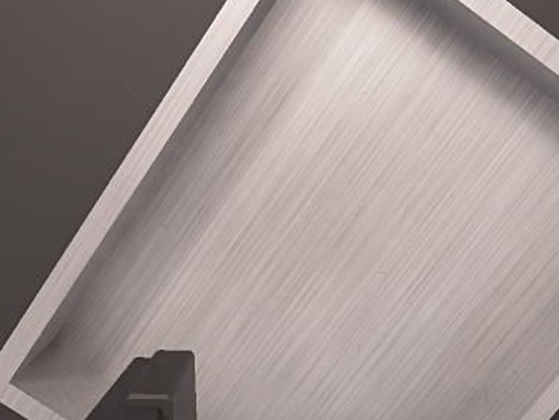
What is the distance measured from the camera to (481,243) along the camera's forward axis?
0.188 m

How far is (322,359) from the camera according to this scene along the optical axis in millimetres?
198

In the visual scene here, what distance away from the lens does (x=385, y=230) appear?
0.619ft

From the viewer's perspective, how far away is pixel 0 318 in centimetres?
20.4

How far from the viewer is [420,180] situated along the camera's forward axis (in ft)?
0.607

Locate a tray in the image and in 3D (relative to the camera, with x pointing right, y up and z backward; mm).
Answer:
(364, 243), at (26, -10, -190)

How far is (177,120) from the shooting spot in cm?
15.7

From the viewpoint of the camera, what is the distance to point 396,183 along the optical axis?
0.186m

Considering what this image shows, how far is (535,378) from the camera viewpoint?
6.78 inches
